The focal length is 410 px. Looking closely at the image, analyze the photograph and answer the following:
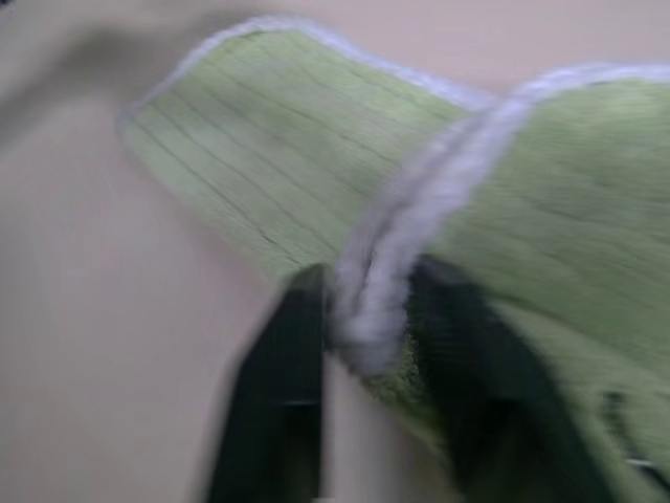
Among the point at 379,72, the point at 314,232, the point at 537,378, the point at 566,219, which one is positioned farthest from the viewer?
the point at 379,72

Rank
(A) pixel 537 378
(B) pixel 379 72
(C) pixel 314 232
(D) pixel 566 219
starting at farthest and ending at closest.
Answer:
(B) pixel 379 72 > (C) pixel 314 232 > (D) pixel 566 219 > (A) pixel 537 378

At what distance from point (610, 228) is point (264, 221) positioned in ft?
0.334

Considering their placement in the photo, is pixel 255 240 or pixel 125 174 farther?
pixel 125 174

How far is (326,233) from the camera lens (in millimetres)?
128

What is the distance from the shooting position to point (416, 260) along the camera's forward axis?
8.3 centimetres

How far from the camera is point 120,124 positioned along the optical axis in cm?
22.4

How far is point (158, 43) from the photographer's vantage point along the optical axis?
0.261m

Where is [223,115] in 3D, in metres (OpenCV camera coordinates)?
(-0.049, -0.062, 0.189)

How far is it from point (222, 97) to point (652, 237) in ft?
0.582

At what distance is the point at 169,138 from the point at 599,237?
18.0cm

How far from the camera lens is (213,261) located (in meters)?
0.149

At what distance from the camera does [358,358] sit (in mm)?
81

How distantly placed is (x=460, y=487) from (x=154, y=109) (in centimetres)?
21.8

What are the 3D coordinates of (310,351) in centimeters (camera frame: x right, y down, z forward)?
(-0.3, 1.6, 6.7)

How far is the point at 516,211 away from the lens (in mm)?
100

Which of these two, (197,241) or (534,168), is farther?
(197,241)

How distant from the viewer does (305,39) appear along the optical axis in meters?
0.204

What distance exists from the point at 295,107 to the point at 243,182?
4.1 centimetres

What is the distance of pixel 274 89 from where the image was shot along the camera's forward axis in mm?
187

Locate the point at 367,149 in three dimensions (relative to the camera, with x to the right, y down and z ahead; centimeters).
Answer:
(1.4, -3.6, 14.5)

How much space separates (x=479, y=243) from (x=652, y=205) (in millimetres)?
40
